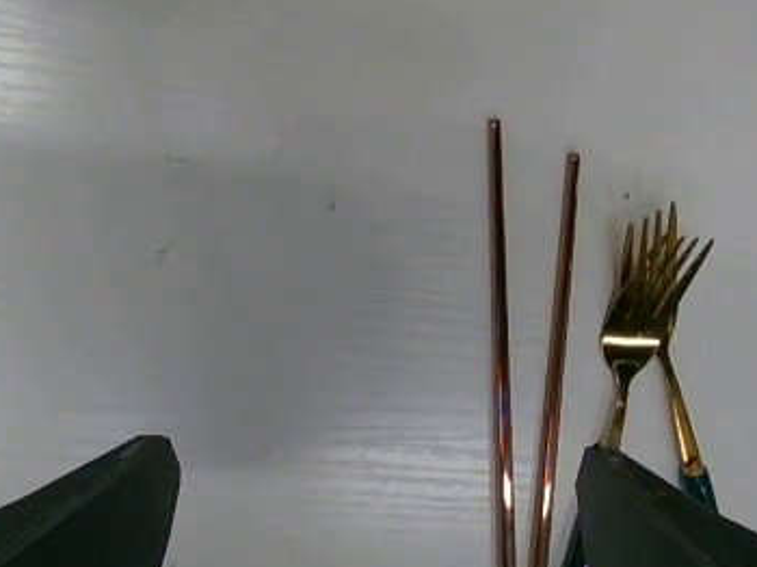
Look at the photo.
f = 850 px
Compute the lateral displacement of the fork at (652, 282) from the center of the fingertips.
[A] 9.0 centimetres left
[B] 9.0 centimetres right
[B]

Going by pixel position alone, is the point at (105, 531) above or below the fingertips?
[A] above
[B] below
[B]

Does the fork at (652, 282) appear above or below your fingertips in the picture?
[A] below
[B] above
[B]

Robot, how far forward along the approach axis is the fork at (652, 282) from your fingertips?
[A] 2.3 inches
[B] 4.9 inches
[B]

